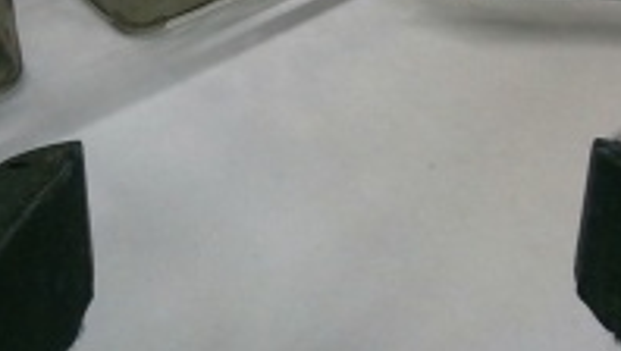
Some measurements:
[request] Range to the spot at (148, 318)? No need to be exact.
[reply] The range from the camera to the spot at (148, 318) is 16 cm.
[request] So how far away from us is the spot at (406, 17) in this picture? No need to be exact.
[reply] From the lens, the spot at (406, 17) is about 25 cm away.
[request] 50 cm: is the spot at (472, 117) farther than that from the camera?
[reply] no
